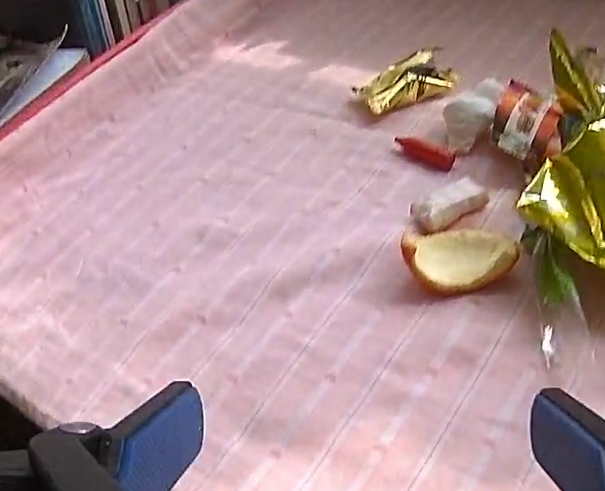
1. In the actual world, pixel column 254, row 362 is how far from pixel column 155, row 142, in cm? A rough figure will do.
24 centimeters
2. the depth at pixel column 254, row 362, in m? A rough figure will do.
0.35 meters
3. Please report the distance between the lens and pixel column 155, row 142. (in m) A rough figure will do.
0.52 meters
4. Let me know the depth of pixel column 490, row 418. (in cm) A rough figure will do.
29 centimeters
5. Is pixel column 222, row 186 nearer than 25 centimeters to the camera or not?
no
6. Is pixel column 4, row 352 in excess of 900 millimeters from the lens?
no
